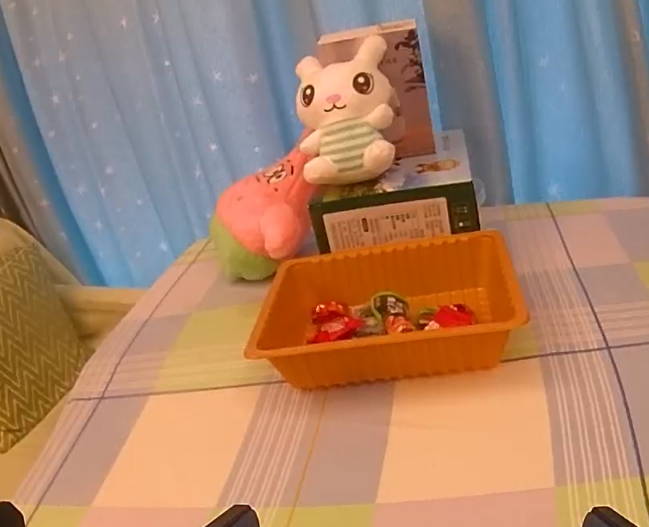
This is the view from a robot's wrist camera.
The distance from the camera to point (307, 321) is 73 centimeters.
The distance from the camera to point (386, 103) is 74 centimeters.
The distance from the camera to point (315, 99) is 75 centimeters.
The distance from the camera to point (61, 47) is 135 centimeters.
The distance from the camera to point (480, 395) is 55 centimeters.
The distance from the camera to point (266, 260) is 85 centimeters.
